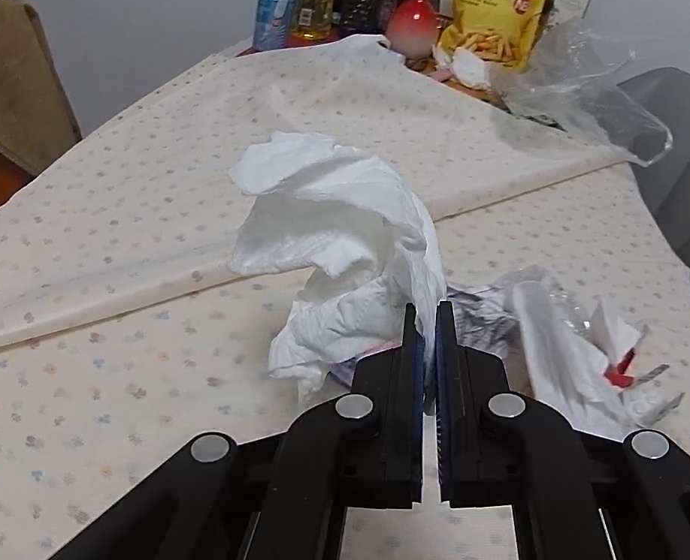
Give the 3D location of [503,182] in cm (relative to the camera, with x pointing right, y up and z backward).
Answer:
(16.9, 10.3, -46.5)

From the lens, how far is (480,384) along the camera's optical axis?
9.0 cm

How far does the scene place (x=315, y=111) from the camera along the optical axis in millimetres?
550

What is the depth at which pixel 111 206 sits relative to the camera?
369 mm

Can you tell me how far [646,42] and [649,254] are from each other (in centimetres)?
82.0

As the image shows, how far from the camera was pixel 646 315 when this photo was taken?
0.357m

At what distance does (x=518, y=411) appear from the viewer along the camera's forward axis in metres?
0.078

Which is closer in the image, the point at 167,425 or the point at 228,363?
the point at 167,425

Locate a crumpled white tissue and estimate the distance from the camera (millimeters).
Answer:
[342, 230], 145 millimeters

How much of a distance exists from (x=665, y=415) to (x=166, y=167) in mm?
485

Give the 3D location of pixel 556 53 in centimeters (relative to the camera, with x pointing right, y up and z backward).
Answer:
(27.3, 29.3, -50.6)

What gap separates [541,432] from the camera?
0.072m

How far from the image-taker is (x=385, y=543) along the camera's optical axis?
0.696 ft

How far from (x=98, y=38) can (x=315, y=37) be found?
33.55 inches

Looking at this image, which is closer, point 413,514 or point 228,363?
point 413,514

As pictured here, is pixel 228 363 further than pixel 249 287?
No

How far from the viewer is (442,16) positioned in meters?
0.835

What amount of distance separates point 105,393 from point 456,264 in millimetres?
287
